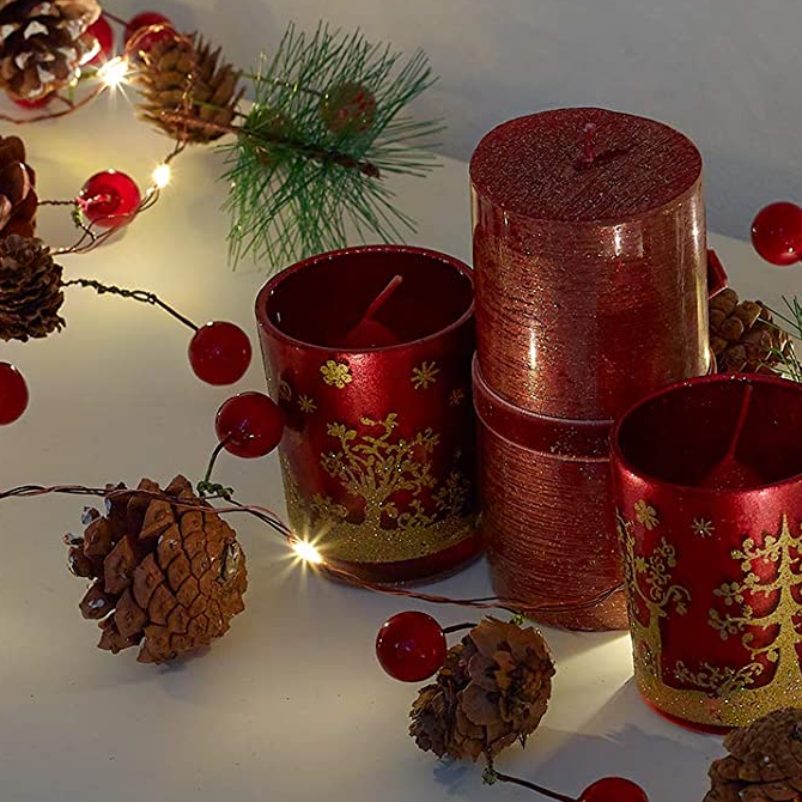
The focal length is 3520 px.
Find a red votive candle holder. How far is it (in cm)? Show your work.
Pixel: (731, 545)
Opposite edges: (731, 372), (735, 724)
Apparent size = sqrt((735 - 731)**2 + (724 - 372)**2) = 352 px
Real size ~ 8.5 cm
Depth = focal length * real size / apparent size = 3520 * 8.5 / 352 = 85.0 cm
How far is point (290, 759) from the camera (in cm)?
86.9
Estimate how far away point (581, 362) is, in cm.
85.8
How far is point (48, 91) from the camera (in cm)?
111.6
